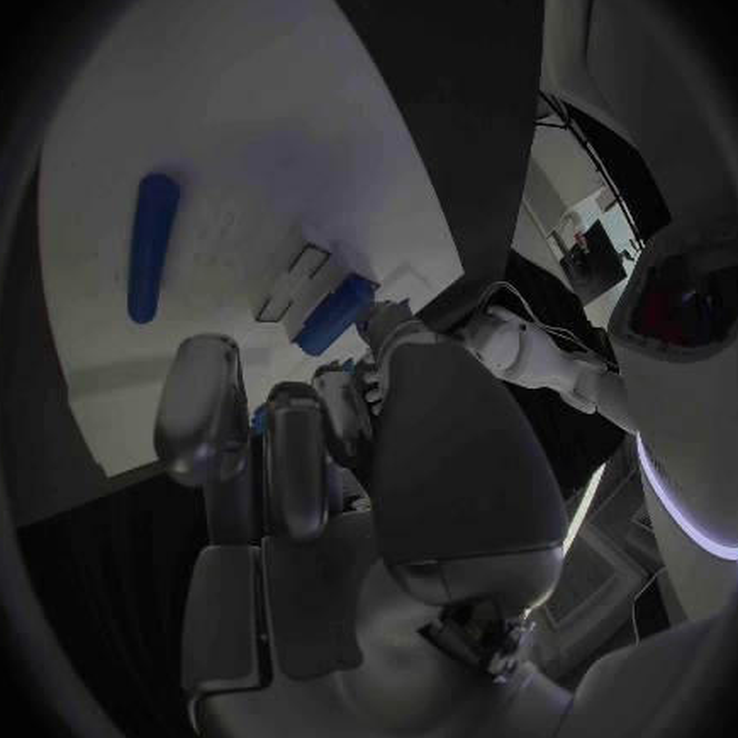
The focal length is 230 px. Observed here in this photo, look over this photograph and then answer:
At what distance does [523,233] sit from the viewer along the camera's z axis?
1186mm

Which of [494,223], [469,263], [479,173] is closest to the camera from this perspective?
[479,173]

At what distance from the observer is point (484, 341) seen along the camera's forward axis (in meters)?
0.40

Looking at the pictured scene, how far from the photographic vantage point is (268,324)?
0.530 ft

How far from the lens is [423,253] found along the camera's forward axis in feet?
0.65

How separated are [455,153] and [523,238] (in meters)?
1.54

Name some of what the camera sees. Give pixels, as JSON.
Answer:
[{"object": "board", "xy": [197, 121]}]

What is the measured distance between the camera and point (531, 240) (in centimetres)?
117.2

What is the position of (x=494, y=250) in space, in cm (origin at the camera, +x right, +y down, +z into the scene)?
(19.2, -14.8, 30.3)

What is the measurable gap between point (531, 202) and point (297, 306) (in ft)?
5.49

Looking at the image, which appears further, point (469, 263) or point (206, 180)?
point (469, 263)

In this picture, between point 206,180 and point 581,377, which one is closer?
point 206,180

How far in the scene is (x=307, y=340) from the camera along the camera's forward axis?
0.512ft

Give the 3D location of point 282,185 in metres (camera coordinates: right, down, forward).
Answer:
(-0.036, -0.061, 0.080)

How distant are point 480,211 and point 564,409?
1377 millimetres

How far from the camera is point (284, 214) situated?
9.3cm

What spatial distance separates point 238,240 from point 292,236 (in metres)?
0.03

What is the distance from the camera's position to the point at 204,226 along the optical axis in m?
0.07
